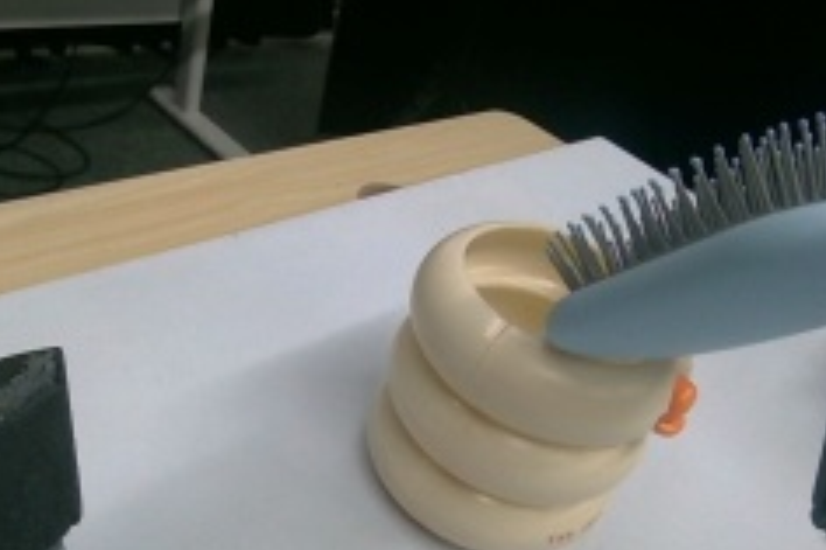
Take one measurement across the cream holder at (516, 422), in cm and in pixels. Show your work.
True span ≈ 9.9 cm
Edge pixels: (410, 309), (611, 495)
Span in pixels = √((611 - 410)² + (495 - 309)²) = 274 px
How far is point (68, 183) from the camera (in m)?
1.572
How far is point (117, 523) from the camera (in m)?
0.265
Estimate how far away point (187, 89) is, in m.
1.817
